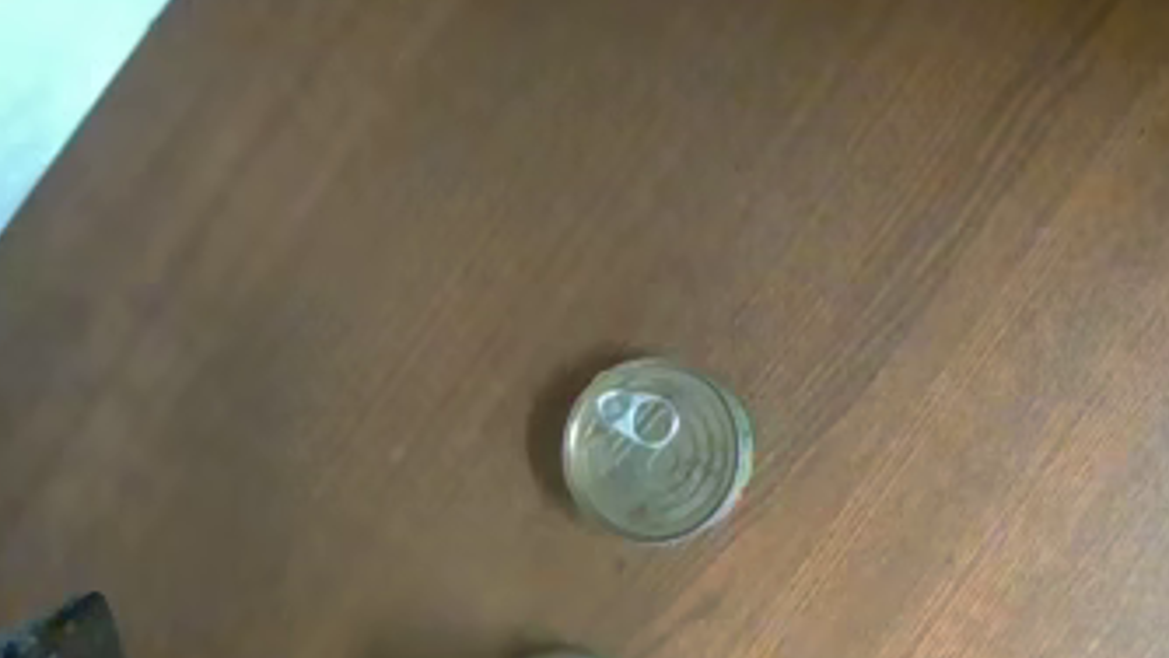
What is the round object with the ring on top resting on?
It is resting on a brown wood-grain surface.
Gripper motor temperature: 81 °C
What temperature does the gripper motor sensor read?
The gripper motor temperature reads 81 °C.
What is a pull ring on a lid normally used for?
It is used to pull the lid open by hand.
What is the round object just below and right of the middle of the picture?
A metal can with a pull tab
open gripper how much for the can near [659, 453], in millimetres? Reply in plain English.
roughly 78 millimetres
